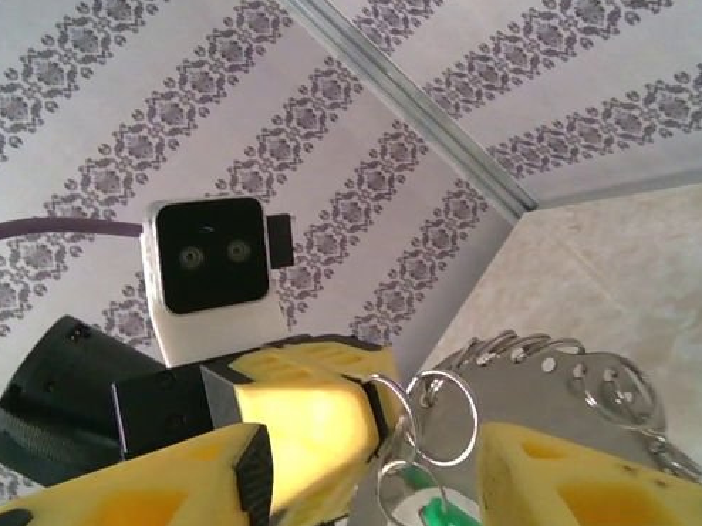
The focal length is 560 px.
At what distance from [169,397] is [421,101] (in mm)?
703

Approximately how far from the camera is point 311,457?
144 millimetres

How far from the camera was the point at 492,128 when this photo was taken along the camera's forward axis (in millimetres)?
776

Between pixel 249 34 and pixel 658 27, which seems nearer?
pixel 658 27

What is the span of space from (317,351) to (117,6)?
2.285ft

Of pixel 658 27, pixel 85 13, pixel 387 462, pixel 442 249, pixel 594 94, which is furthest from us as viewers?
pixel 442 249

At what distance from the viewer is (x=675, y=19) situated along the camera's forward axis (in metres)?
0.465

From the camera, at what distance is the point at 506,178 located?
0.850 metres

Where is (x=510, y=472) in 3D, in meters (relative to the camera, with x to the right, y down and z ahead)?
(0.021, 0.027, 0.073)

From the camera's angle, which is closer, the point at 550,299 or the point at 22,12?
the point at 550,299

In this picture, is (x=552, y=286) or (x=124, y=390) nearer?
(x=124, y=390)

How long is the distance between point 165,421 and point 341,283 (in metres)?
0.611

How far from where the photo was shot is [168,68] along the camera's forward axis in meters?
0.729

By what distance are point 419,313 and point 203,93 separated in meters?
0.435

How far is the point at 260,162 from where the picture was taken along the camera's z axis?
2.516 feet

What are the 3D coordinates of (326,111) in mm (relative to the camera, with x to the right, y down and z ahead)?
(-35, -217, 796)

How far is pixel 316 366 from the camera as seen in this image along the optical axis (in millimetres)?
168

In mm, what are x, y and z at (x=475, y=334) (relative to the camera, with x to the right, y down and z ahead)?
(159, 91, 714)

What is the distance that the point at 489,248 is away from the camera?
86.2 cm

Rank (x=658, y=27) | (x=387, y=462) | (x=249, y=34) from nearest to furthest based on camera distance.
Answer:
(x=387, y=462) → (x=658, y=27) → (x=249, y=34)

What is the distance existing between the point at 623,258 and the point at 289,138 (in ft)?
1.497

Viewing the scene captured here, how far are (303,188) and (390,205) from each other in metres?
0.132

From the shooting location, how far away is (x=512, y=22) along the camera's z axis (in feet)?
1.933
